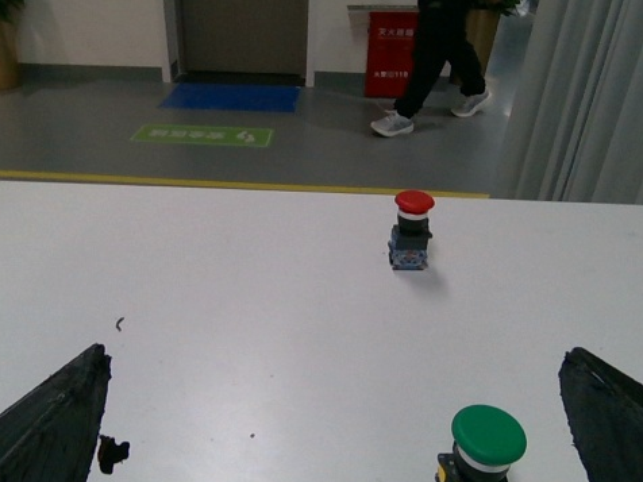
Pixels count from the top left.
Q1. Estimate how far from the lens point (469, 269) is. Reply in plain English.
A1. About 0.554 m.

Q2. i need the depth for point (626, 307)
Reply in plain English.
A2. Its depth is about 0.515 m.

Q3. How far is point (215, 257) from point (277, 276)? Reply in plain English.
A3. Close to 0.073 m.

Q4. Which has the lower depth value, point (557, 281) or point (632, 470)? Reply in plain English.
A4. point (632, 470)

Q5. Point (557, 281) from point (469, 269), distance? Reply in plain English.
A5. Roughly 0.084 m in a straight line.

